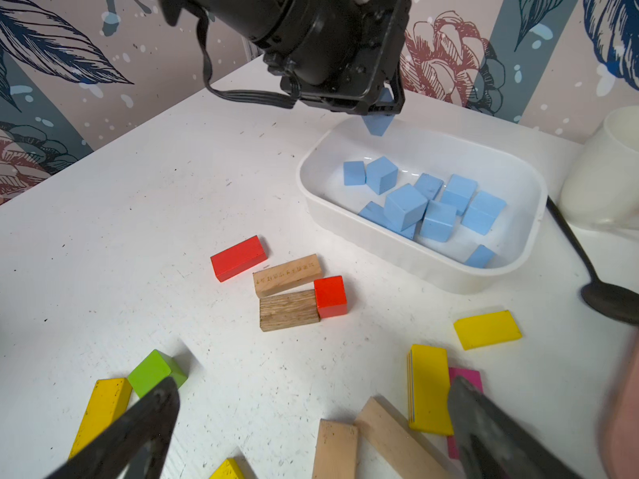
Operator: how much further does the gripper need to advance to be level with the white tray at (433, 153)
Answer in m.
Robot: approx. 0.293 m
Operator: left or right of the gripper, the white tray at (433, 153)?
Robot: right
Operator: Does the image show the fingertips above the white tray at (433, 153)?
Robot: no
